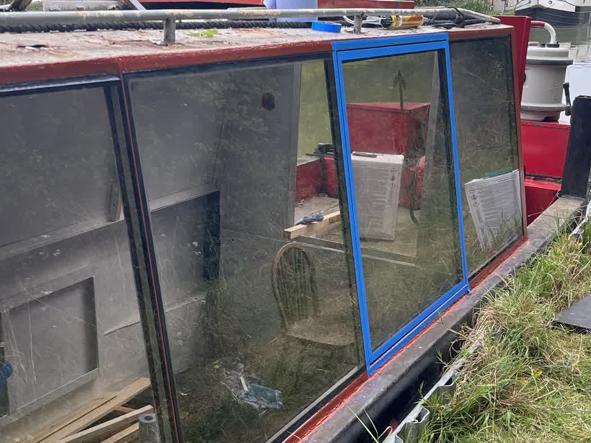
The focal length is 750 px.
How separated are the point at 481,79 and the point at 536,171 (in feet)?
7.72

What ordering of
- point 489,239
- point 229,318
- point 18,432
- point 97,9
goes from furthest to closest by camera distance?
point 489,239
point 97,9
point 229,318
point 18,432

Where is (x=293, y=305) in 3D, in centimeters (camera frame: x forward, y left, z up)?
(270, 1, -31)

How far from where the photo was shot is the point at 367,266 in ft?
9.37

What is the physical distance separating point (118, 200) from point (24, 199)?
32 centimetres

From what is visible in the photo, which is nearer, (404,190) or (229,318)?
(229,318)

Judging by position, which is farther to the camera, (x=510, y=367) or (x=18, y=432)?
(x=510, y=367)

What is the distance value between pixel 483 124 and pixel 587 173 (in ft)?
6.17

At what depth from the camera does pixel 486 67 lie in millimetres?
4047

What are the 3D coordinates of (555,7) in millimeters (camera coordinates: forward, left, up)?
(34371, -11460, 9436)

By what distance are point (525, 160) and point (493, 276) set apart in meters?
2.41

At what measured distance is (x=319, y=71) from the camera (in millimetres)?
2600

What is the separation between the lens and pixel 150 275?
1.78 metres

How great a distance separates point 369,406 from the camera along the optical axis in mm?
2617

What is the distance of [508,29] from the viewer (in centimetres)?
423

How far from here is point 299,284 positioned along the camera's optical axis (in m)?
2.73

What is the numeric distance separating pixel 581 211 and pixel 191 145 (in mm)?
3780

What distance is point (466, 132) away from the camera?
3.74 meters

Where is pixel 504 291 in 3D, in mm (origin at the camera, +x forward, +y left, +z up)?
(3920, -1080, -368)

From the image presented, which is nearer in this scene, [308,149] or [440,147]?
[308,149]

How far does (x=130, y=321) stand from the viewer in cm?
190

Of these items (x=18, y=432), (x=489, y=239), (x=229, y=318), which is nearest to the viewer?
(x=18, y=432)

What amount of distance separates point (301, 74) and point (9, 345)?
136 cm
